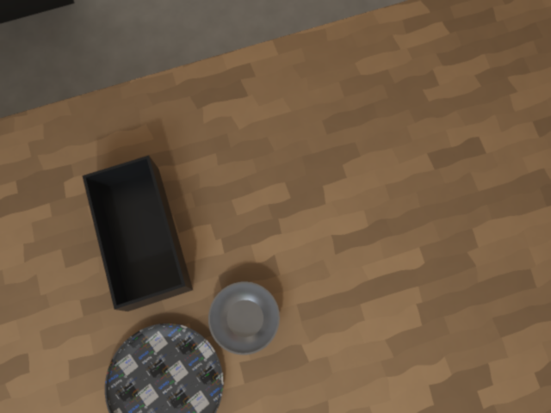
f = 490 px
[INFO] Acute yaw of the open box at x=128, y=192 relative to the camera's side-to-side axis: 72 degrees
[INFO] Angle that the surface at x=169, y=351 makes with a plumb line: 90 degrees
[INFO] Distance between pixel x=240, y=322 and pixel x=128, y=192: 322 mm
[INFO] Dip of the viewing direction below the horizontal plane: 75 degrees
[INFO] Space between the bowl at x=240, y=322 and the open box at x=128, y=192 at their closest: 46 mm
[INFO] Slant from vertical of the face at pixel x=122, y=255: 90 degrees
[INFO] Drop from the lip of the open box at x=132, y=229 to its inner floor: 70 mm
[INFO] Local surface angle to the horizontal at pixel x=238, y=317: 0 degrees
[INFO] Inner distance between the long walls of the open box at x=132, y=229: 111 mm
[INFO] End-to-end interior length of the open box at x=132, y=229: 233 mm
